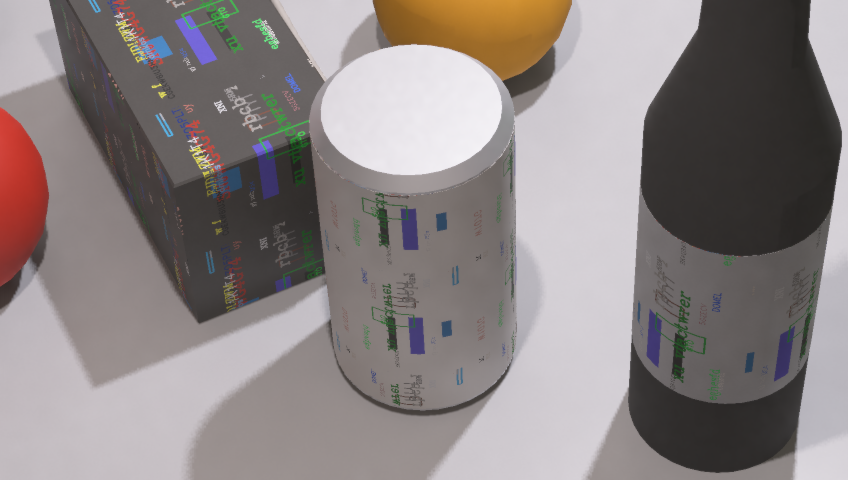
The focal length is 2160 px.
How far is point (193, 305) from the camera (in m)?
0.79
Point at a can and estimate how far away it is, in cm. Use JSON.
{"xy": [418, 223], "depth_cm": 68.3}
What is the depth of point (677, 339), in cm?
69.5
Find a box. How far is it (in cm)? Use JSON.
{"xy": [204, 136], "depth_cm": 75.1}
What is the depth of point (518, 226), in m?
0.82
